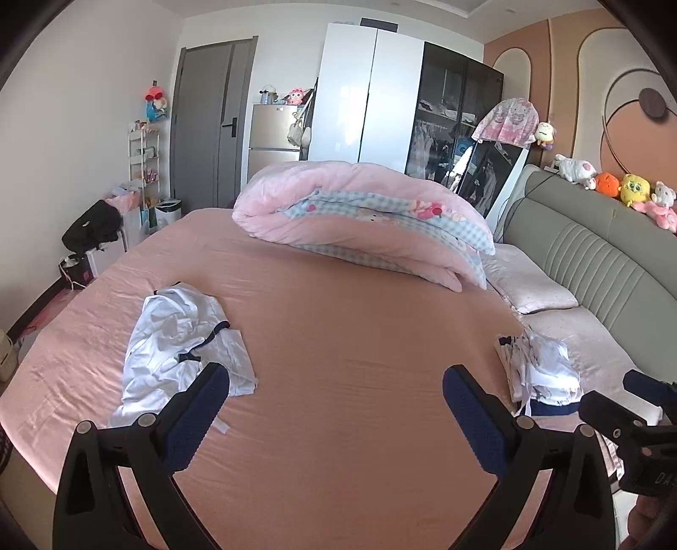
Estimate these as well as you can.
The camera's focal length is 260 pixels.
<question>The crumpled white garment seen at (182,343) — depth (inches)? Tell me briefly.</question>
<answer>Roughly 16.7 in.</answer>
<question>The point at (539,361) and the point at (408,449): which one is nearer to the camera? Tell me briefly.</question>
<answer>The point at (408,449) is closer to the camera.</answer>
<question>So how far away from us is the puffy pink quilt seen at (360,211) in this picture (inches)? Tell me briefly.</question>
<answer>31.9 in.</answer>
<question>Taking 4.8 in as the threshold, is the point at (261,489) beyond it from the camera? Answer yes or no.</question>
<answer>yes</answer>
